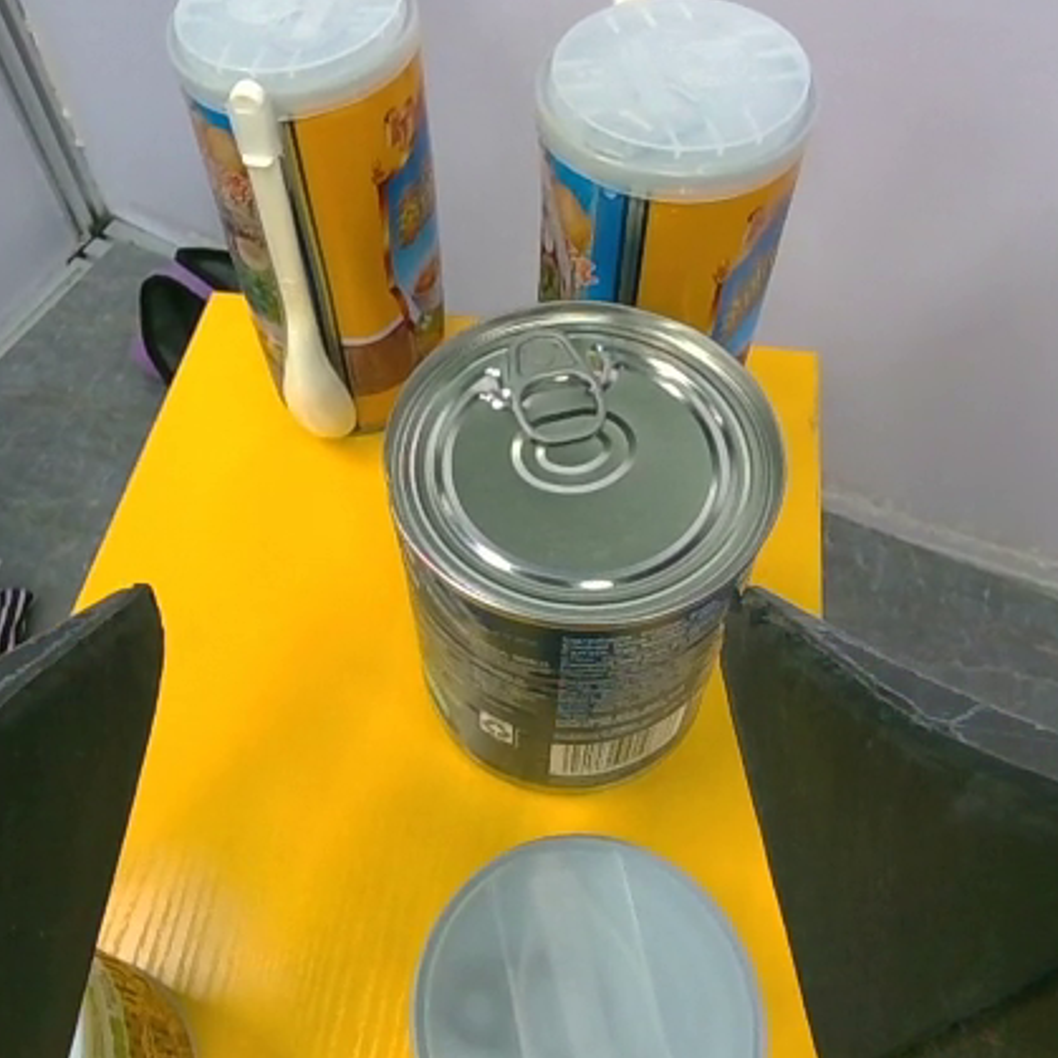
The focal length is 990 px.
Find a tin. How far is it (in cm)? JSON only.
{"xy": [587, 463], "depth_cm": 21.6}
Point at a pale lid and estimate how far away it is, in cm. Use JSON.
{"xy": [311, 21], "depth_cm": 25.0}
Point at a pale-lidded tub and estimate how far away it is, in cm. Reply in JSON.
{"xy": [677, 99], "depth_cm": 22.2}
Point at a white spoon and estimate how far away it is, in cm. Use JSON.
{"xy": [311, 387], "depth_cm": 31.9}
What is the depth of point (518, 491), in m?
0.213
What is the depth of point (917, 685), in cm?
10.3
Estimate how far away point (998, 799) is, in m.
0.075
